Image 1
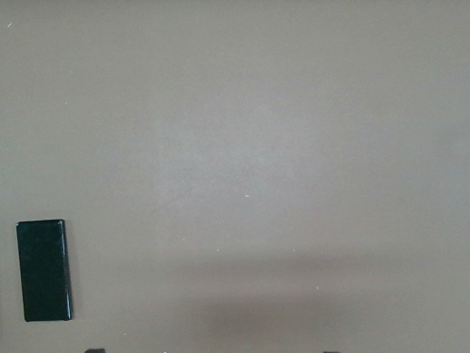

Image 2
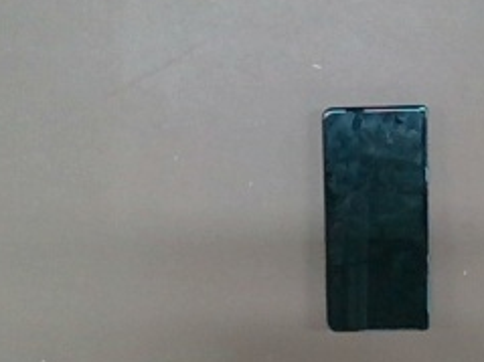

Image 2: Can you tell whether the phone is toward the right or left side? Right
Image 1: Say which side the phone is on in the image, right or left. Left
